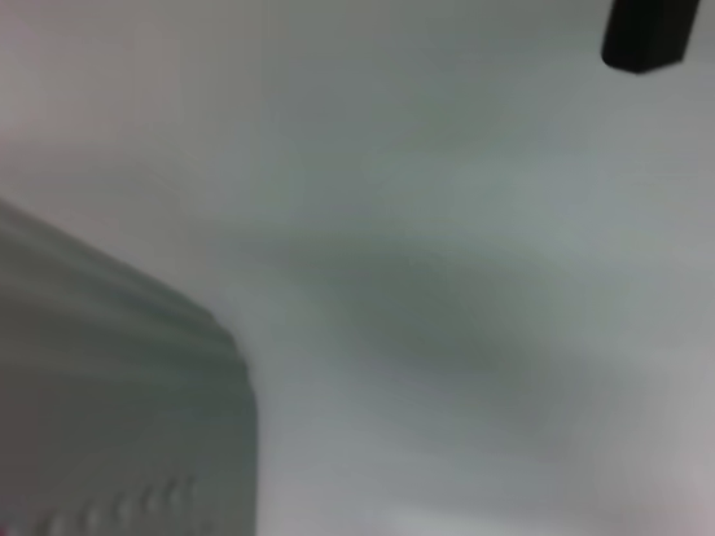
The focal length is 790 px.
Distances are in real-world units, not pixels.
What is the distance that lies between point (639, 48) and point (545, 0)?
10.2 cm

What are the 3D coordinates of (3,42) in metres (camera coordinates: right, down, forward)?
(-0.108, -0.069, 0.244)

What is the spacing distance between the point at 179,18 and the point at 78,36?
0.104ft

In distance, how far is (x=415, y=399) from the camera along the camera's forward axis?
20.6 centimetres

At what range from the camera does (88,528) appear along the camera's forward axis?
113 millimetres

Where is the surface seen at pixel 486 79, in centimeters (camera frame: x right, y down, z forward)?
(3.5, -5.2, 21.8)

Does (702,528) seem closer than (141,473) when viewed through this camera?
No

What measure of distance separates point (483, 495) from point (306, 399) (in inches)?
2.04

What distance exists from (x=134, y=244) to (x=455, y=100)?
99 millimetres

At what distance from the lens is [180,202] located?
226 mm

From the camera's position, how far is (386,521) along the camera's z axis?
0.661 ft

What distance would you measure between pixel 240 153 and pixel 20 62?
7.6 cm

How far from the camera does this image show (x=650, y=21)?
0.12 meters

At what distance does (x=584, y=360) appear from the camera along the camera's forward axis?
7.90 inches

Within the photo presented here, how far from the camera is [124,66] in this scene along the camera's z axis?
236 millimetres

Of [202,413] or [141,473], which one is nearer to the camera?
[141,473]

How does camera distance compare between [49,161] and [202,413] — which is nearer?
[202,413]

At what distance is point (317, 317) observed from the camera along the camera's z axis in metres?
0.21

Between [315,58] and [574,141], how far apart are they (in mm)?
76

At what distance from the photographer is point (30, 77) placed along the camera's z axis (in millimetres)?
240

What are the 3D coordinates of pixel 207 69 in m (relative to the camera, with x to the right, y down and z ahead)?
(-0.044, -0.058, 0.231)

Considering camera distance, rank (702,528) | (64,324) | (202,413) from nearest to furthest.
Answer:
(64,324) < (202,413) < (702,528)

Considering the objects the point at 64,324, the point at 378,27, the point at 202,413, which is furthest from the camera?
the point at 378,27
